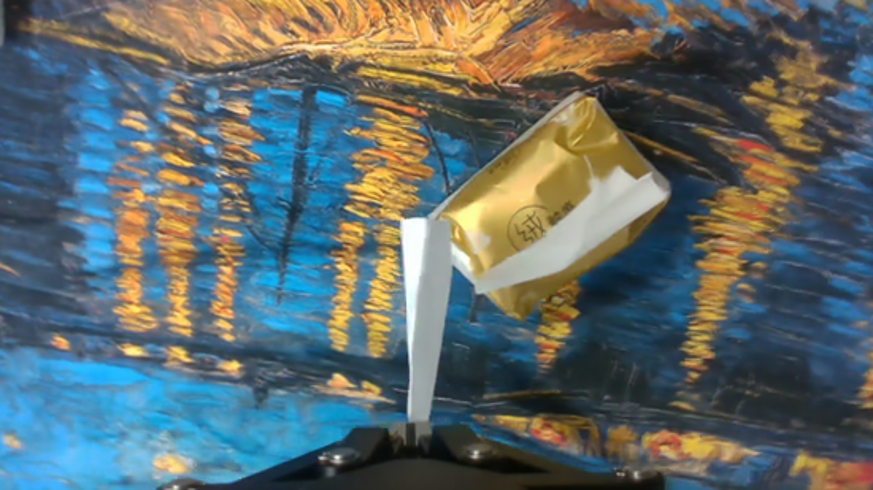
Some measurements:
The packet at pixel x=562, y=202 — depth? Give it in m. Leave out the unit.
0.440
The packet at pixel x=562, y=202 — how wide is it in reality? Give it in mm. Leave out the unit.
93
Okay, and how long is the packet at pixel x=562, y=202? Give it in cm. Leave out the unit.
13.4
